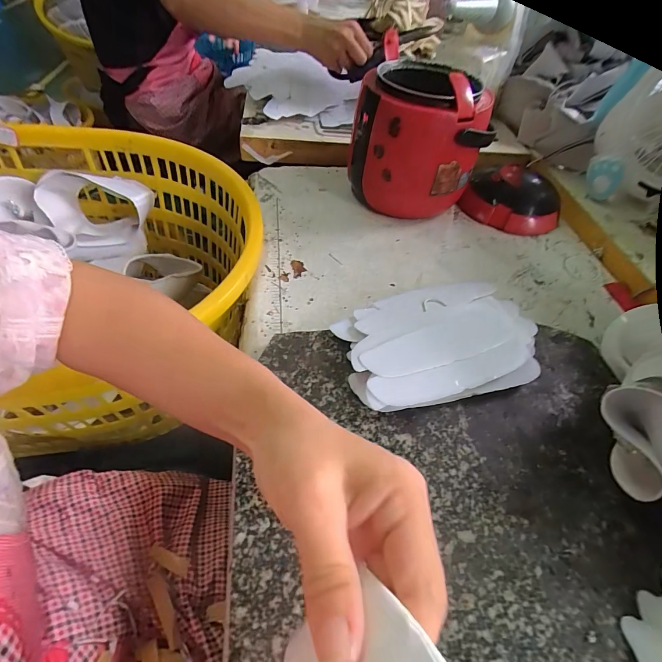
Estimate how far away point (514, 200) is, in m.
0.55
